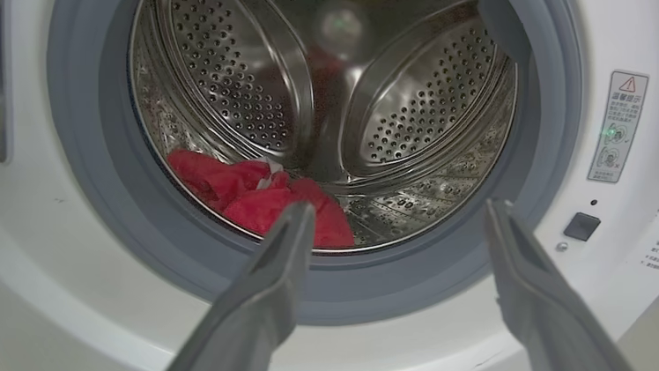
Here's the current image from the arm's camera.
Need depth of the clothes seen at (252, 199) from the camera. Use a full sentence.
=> From where the picture was taken, the clothes seen at (252, 199) are about 18.9 inches away.
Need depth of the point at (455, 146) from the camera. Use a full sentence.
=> The camera's distance to the point at (455, 146) comes out to 27.1 inches.
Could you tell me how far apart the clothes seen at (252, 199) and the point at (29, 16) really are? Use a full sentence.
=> Measured point to point, the clothes seen at (252, 199) and the point at (29, 16) are 10.0 inches apart.
